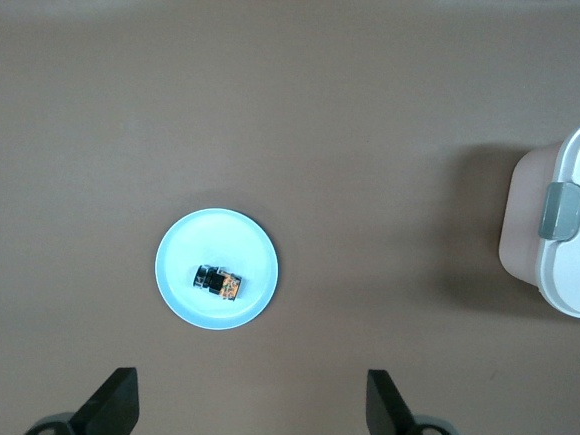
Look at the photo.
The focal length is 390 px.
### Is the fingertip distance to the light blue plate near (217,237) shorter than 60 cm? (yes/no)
Yes.

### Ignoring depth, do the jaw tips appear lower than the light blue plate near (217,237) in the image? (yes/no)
Yes.

